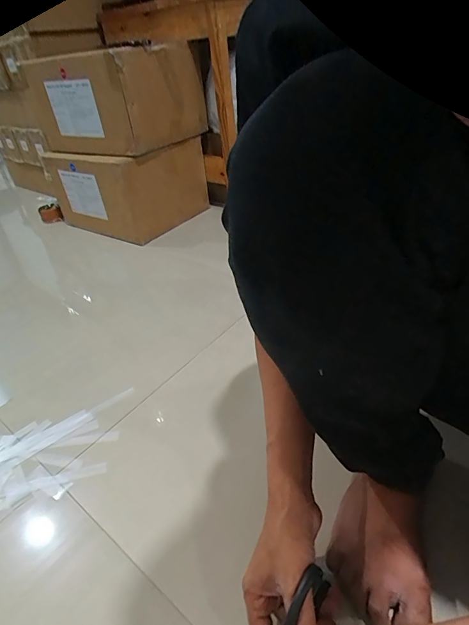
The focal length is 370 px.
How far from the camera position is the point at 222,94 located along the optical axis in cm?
109.2

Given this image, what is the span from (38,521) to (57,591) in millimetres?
98

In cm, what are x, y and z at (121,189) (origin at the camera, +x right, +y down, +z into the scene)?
(-33.1, -35.9, 109.2)

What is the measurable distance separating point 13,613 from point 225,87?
3.994 feet

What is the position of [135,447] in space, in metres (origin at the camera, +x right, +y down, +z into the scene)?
(-0.155, 0.212, 0.589)

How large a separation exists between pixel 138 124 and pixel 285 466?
3.182 feet

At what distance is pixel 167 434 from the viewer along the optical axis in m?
0.599

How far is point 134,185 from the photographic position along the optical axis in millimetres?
1081

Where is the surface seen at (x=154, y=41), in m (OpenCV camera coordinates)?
(-0.218, -0.735, 1.017)

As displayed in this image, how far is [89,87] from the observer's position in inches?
40.71

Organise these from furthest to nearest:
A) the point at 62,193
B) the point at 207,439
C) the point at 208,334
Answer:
the point at 62,193
the point at 208,334
the point at 207,439

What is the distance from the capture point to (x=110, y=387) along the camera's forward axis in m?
0.724

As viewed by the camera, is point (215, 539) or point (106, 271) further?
point (106, 271)

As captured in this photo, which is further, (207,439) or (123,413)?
(123,413)

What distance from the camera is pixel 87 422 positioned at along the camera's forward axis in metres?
0.635

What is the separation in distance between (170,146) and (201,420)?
2.922 ft

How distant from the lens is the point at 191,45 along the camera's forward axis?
3.578ft

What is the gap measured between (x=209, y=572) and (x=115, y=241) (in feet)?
3.219

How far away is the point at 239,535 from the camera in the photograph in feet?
1.553

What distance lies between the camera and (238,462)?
550 millimetres

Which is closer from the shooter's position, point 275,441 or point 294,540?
point 294,540

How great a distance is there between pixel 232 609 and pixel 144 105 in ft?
3.606

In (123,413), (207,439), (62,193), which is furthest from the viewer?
(62,193)
